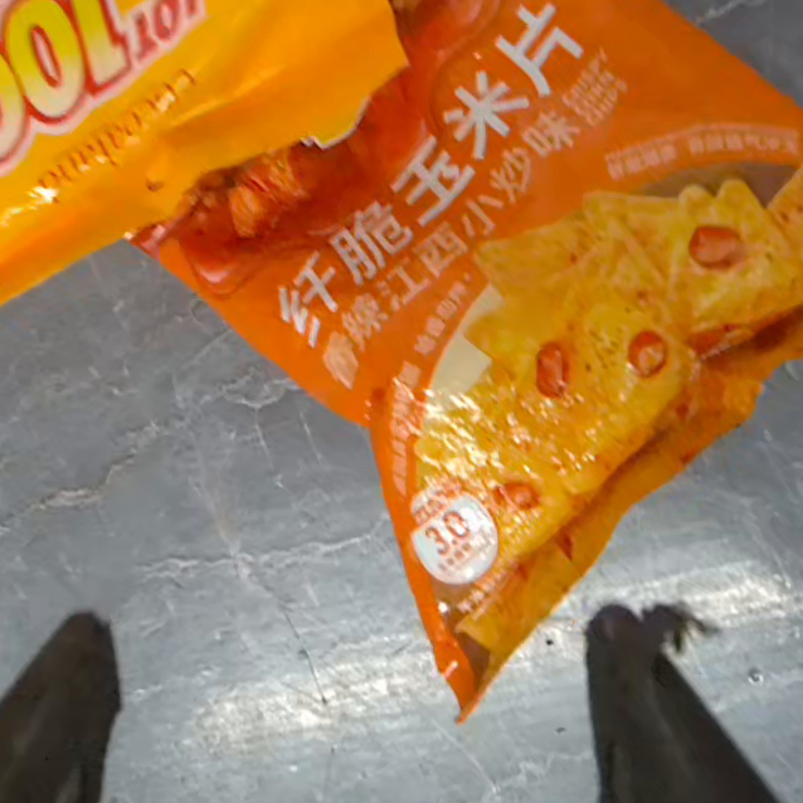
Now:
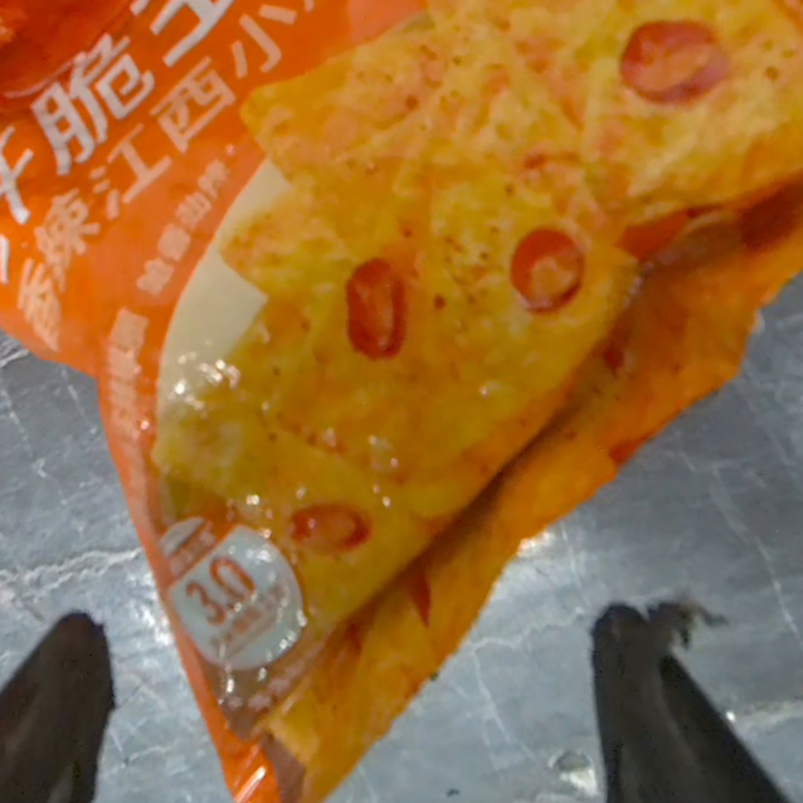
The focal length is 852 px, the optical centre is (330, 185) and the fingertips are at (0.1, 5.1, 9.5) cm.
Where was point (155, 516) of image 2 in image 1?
[410, 486]
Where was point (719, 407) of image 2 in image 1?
[748, 458]
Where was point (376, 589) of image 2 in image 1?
[539, 541]
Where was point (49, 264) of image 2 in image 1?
[351, 335]
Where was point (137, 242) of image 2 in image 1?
[412, 325]
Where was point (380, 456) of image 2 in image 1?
[549, 454]
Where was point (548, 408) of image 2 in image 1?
[645, 434]
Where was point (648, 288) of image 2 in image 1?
[702, 368]
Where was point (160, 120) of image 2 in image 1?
[420, 256]
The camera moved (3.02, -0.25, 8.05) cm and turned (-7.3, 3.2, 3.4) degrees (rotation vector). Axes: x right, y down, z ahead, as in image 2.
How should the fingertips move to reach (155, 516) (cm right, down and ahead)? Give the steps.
Same point in image 1: (410, 486)
Lens distortion: small
Corrected for the turn = (410, 486) rotated by (7.3, -3.2, -3.4) degrees = (374, 364)
Disparity in x = 374 - 155 = 219 px
Pixels from centre = 374 - 330 = 44 px
Depth = (focal length * move right - pixels from centre * move ahead) / disparity = (852 * 3.02 - 44 * 8.05) / 219 = (2573.04 - 354.2) / 219 = 2218.84 / 219 = 10.1 cm
Right of the camera ~ -2.1 cm
Down from the camera ~ 3.7 cm
Offset = (right, down, depth) - fingertips = (-2.1, 3.7, 10.1) - (0.1, 5.1, 9.5) = (-2.2, -1.4, 0.6) cm
Between the fingers? maybe
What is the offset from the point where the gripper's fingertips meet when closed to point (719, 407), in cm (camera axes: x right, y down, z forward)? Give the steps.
Same point in image 1: (748, 458)
Lens distortion: small, but non-square pixels can throw off triangulation
Depth by eye ~ 12.8 cm
Right of the camera ~ 5.8 cm
Down from the camera ~ 3.1 cm
Offset = (right, down, depth) - fingertips = (5.8, 3.1, 12.8) - (0.1, 5.1, 9.5) = (5.7, -2.0, 3.3) cm
Between the fingers? no
